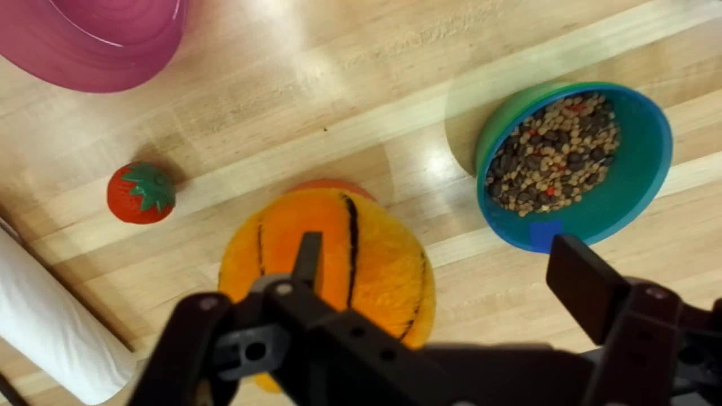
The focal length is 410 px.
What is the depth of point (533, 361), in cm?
9.1
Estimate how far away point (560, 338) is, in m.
0.415
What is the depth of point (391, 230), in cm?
20.3
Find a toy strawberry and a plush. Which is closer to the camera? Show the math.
Toy strawberry: at (141, 192), depth ~ 27.4 cm
Plush: at (373, 254), depth ~ 19.4 cm
Depths: 19.4 < 27.4
Answer: plush
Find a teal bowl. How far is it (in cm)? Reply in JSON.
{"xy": [612, 192], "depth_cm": 29.2}
